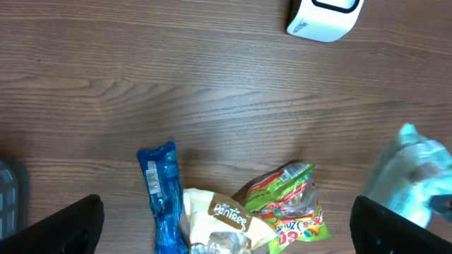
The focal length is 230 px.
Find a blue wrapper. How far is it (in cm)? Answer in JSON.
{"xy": [157, 159], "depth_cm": 34.8}
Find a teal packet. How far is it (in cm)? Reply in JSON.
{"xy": [412, 175], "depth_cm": 22.6}
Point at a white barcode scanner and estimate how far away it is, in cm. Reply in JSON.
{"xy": [322, 18], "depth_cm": 32.8}
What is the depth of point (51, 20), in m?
0.338
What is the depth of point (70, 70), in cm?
34.5
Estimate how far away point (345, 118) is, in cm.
40.7
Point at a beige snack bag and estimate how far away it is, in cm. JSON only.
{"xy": [217, 215], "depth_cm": 34.4}
